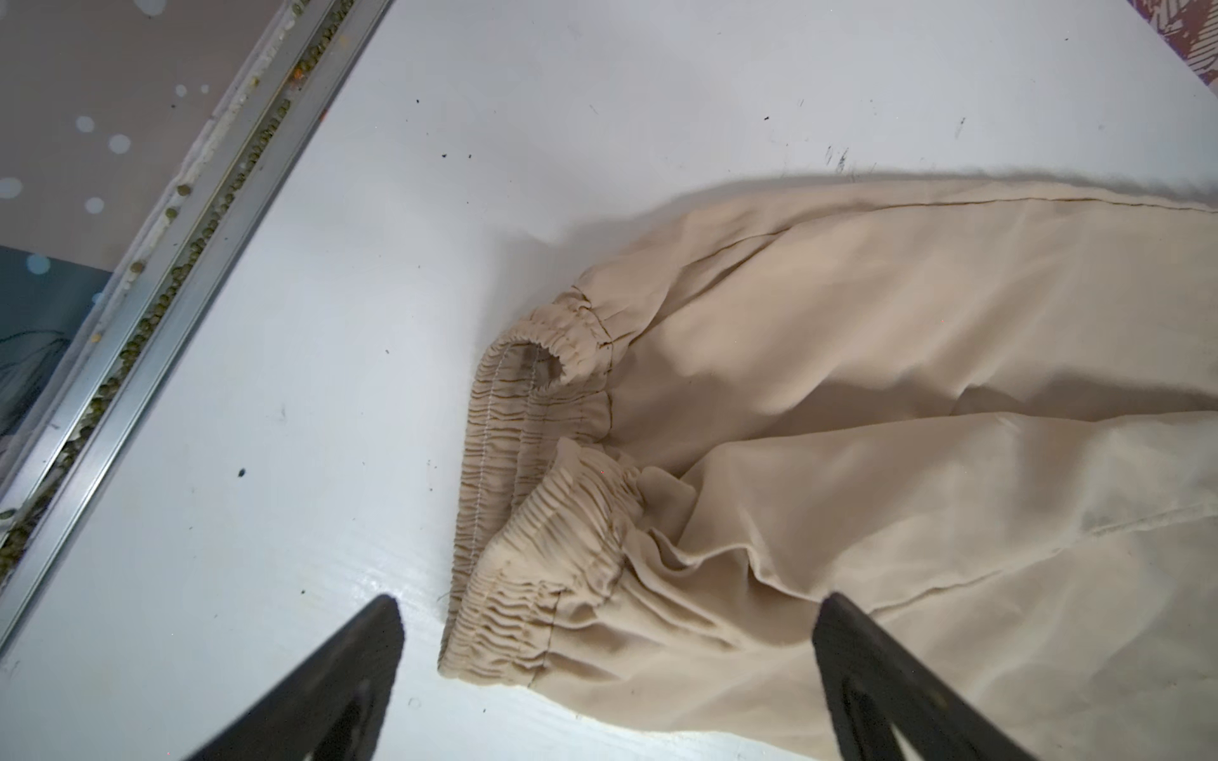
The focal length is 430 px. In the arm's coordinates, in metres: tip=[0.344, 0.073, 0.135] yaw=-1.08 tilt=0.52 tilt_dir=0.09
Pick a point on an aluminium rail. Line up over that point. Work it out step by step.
Aluminium rail: pixel (163, 276)
Where the gripper would land: (569, 532)
Gap right in the image ≈ -0.192 m
Gap up in the image ≈ 0.098 m
Image right, in the arm's axes = (cos(yaw), sin(yaw)) = (cos(-1.08), sin(-1.08)) = (0.471, -0.882)
Image up, in the arm's axes = (-sin(yaw), cos(yaw)) = (0.882, 0.471)
Move = gap right · image right + gap up · image up = -0.192 · (0.471, -0.882) + 0.098 · (0.882, 0.471) = (-0.004, 0.216) m
Goal = tip + move = (0.344, 0.073) + (-0.004, 0.216) = (0.340, 0.289) m
Length of the move = √((-0.004)² + 0.216²) = 0.216 m
Already lined up (within 0.02 m)? 0.216 ≥ 0.02, so no
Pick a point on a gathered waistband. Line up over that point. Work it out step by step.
Gathered waistband: pixel (547, 560)
Where the gripper would land: (569, 532)
Gap right in the image ≈ -0.007 m
Gap up in the image ≈ -0.010 m
Image right, in the arm's axes = (cos(yaw), sin(yaw)) = (cos(-1.08), sin(-1.08)) = (0.471, -0.882)
Image up, in the arm's axes = (-sin(yaw), cos(yaw)) = (0.882, 0.471)
Move = gap right · image right + gap up · image up = -0.007 · (0.471, -0.882) + (-0.010) · (0.882, 0.471) = (-0.012, 0.001) m
Goal = tip + move = (0.344, 0.073) + (-0.012, 0.001) = (0.332, 0.074) m
Length of the move = √((-0.012)² + 0.001²) = 0.012 m
Already lined up (within 0.02 m)? 0.012 < 0.02, so yes
